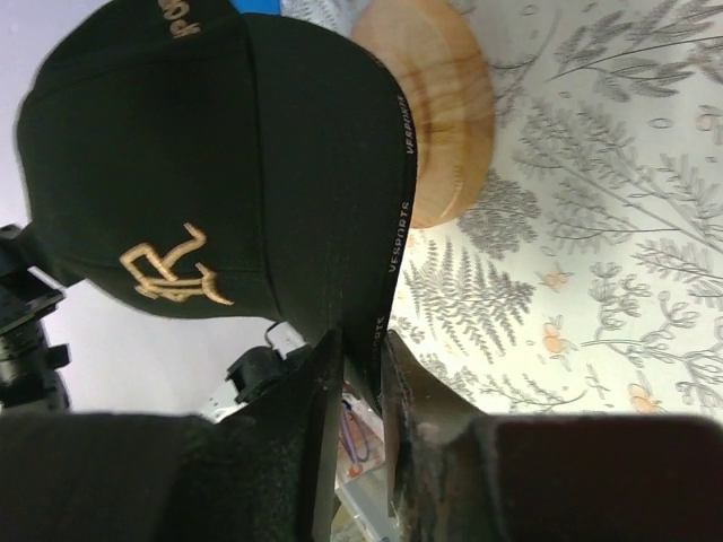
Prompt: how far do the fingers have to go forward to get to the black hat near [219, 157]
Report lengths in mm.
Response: 69 mm

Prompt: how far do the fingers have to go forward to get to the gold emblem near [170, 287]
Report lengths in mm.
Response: 42 mm

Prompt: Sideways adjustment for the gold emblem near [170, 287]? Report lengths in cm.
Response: left: 8.8 cm

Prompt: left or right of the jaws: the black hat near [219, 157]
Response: left

